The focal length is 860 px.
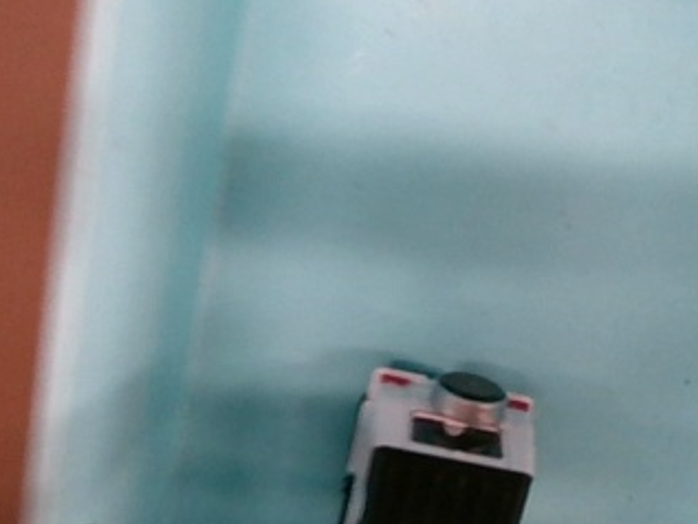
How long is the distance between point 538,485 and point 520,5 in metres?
0.152

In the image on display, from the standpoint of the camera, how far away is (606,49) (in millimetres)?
239

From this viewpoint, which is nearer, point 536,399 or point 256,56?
point 256,56

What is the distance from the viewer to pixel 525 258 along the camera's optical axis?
257mm

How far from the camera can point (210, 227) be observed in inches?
10.20

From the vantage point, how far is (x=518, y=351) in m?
0.265

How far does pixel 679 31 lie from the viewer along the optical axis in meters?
0.236

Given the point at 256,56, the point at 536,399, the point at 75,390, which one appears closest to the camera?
the point at 75,390

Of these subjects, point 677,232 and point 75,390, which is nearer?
point 75,390

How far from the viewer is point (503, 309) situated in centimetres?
26.1

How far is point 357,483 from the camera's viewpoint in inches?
9.57

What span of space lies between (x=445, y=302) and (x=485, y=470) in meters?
0.055

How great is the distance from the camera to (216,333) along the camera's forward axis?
270mm

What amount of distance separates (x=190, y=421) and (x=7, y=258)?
0.075 m

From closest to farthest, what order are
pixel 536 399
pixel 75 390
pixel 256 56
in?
pixel 75 390
pixel 256 56
pixel 536 399

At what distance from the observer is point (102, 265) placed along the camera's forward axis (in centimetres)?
17.9

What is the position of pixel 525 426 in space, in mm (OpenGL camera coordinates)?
(53, -49, -253)

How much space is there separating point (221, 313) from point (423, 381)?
0.066 m

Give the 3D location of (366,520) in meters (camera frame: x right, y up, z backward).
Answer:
(0.005, -0.071, -0.235)

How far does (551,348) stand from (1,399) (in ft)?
0.572

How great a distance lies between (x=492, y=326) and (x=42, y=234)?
0.457ft

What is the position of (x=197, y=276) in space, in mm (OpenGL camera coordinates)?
(-45, -4, -259)

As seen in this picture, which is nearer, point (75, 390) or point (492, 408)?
point (75, 390)
